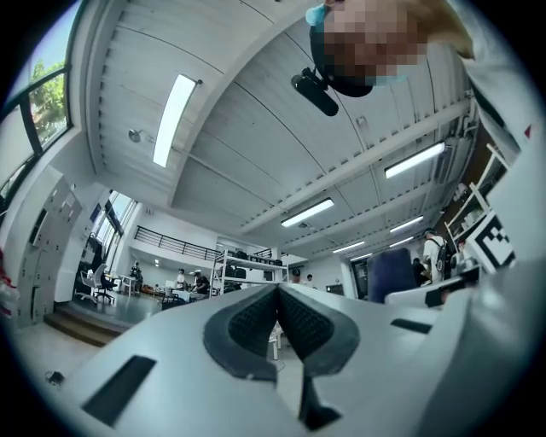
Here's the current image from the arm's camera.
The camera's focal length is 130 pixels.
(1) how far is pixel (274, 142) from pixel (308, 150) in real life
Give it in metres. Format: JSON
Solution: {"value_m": 0.51}
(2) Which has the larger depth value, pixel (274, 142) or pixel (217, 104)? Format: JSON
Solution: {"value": "pixel (274, 142)"}
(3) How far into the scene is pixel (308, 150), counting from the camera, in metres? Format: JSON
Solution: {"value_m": 1.71}
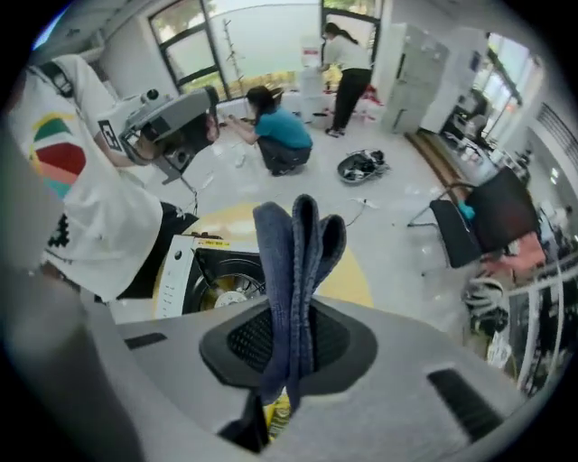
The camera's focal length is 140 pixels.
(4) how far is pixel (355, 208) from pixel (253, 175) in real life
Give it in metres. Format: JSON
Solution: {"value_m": 1.13}
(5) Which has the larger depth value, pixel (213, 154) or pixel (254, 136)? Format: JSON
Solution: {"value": "pixel (213, 154)"}
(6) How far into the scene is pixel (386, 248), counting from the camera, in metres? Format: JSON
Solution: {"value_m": 1.00}
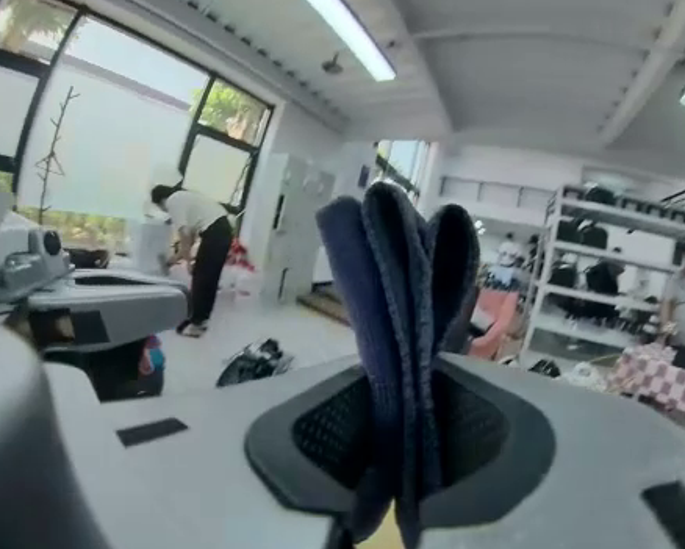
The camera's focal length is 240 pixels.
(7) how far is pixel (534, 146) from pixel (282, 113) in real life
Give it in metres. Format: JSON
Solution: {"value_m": 3.34}
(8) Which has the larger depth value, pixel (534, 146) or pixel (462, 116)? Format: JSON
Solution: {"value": "pixel (462, 116)"}
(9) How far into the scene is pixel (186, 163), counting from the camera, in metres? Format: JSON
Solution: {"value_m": 2.42}
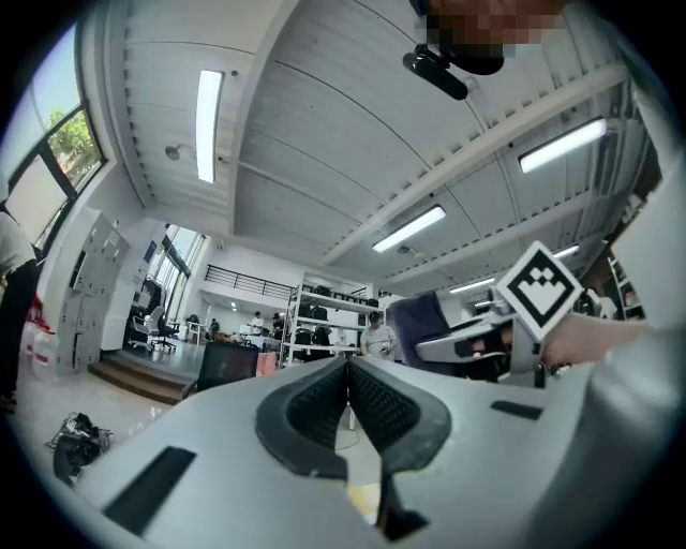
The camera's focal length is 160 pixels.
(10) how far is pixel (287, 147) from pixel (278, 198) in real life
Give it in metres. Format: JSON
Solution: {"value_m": 0.82}
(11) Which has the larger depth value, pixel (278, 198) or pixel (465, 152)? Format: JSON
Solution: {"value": "pixel (278, 198)"}
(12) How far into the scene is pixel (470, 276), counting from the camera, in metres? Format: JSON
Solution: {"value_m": 3.85}
